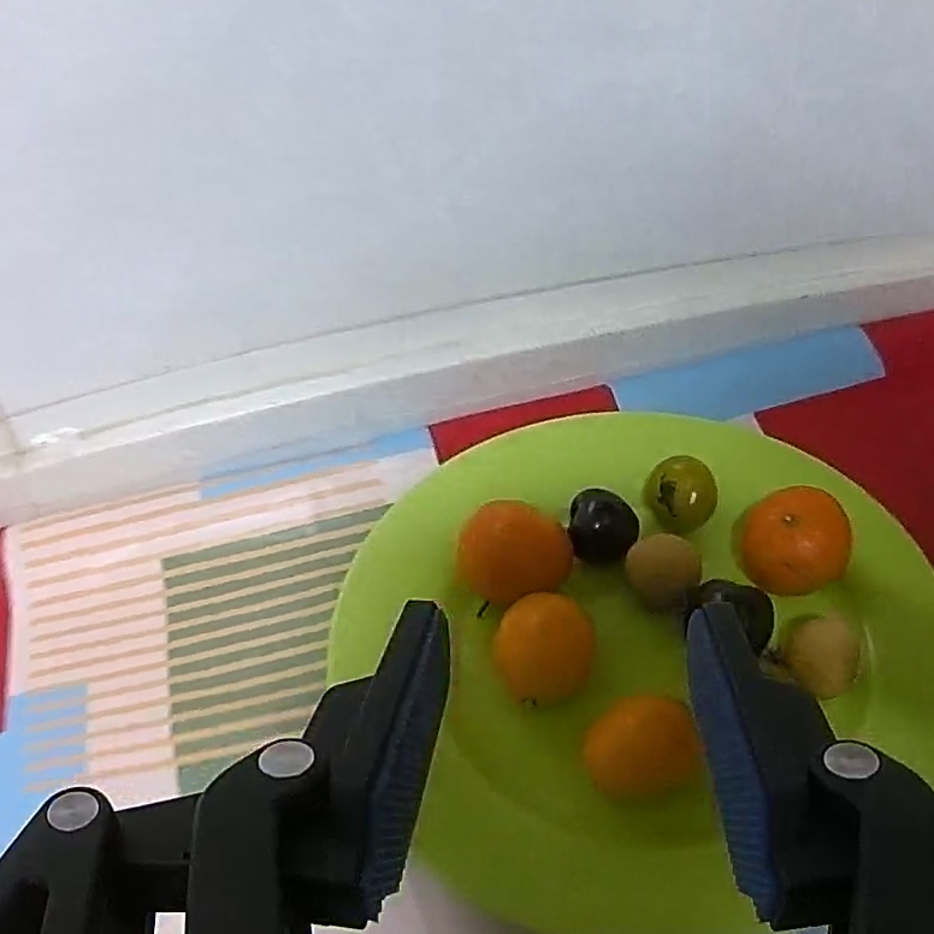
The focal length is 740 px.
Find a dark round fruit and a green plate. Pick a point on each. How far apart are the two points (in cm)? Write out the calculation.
Dark round fruit: at (607, 527), depth ≈ 26.9 cm
Green plate: at (519, 831), depth ≈ 19.2 cm
Offset across the image ≈ 8.6 cm
Depth offset = 26.9 - 19.2 = 7.7 cm
Total distance = √(offset across the image² + depth offset²) = √(8.6² + 7.7²) = 11.5 cm
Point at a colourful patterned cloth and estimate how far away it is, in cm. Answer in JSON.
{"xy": [125, 646], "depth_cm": 24.3}
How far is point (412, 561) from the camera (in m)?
0.26
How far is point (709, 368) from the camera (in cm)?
36.1
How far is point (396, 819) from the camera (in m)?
0.08
